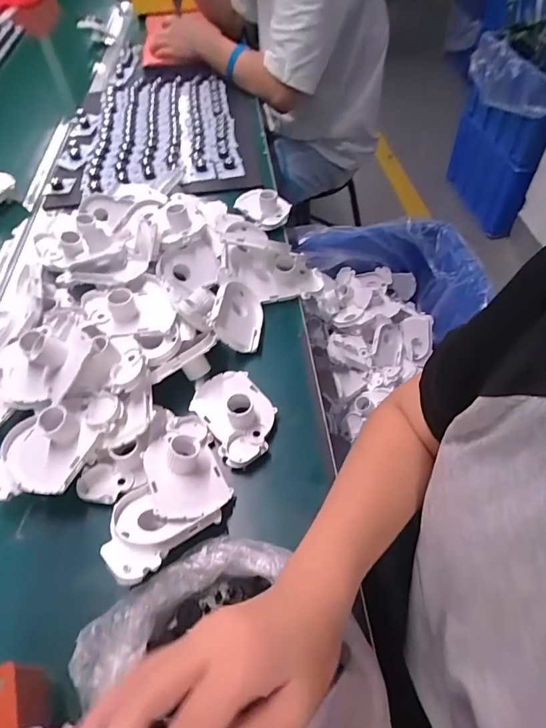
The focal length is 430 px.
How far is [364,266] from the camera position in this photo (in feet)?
2.95

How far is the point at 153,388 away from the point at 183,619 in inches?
7.97

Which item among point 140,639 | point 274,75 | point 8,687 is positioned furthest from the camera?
point 274,75

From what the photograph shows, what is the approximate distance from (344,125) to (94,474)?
985 millimetres

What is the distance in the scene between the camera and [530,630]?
23.3 cm

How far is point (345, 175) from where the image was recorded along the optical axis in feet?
3.79

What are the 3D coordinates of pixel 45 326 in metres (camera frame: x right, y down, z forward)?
(-0.242, -0.039, 0.464)

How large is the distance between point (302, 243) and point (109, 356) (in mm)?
538

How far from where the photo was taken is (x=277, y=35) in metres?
0.83

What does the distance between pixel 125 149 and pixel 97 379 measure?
0.53 metres

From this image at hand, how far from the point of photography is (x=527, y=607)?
0.24 meters

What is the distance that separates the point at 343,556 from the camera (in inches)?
10.59

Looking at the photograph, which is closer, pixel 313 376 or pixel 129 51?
pixel 313 376

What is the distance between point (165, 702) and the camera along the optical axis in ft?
0.63

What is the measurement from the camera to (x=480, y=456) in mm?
264

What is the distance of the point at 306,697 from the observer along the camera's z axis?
204mm

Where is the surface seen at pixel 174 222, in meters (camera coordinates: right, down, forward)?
(-0.125, -0.180, 0.552)

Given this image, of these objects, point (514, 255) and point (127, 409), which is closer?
point (127, 409)

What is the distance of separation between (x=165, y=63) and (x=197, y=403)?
895 mm

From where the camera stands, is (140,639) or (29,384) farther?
(29,384)

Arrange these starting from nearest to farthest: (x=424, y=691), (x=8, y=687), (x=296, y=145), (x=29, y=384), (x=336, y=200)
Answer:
1. (x=8, y=687)
2. (x=424, y=691)
3. (x=29, y=384)
4. (x=296, y=145)
5. (x=336, y=200)

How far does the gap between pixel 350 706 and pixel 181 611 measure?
13.6 cm

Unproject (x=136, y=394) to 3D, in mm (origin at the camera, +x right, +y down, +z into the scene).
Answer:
(-130, 29, 415)
